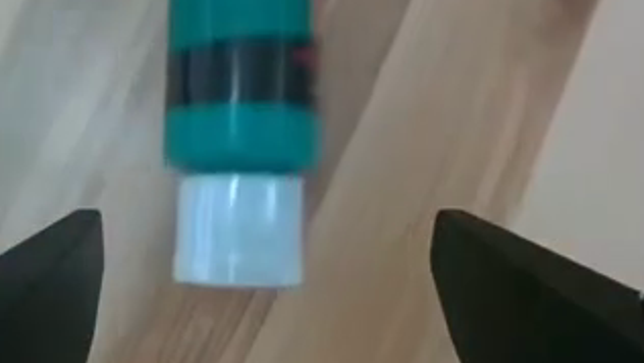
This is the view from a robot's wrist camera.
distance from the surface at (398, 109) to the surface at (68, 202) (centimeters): 8.4
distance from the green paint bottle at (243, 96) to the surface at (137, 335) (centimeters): 6.4
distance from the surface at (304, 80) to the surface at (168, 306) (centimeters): 6.2
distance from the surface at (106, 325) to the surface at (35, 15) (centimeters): 7.8
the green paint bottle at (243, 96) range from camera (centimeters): 12.7
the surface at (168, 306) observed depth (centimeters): 15.4
